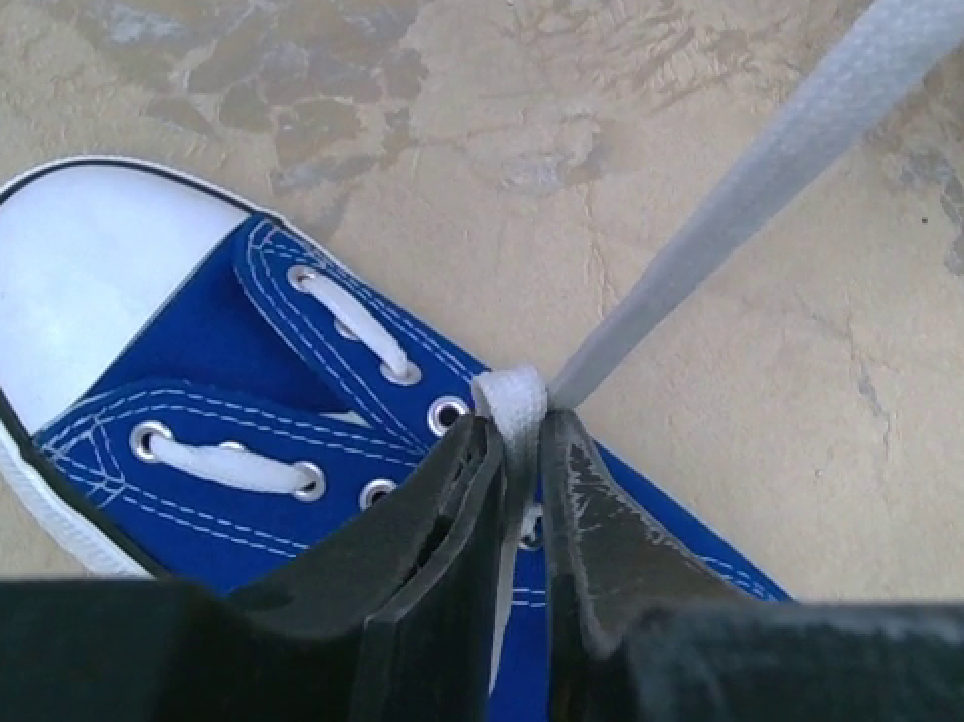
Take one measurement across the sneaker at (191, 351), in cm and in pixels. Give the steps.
Actual span: about 8.7 cm
Endpoints: (57, 538), (284, 223)
Span in the image = sqrt((284 - 57)^2 + (538 - 223)^2) = 388 px
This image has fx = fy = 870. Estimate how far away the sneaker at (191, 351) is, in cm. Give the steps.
Distance = focal length * actual span / span in the image = 870 * 8.7 / 388 = 19.5 cm
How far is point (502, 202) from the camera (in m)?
0.279
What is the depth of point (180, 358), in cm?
19.2
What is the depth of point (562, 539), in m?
0.091
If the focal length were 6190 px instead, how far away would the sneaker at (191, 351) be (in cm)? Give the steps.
Distance = focal length * actual span / span in the image = 6190 * 8.7 / 388 = 138.8 cm
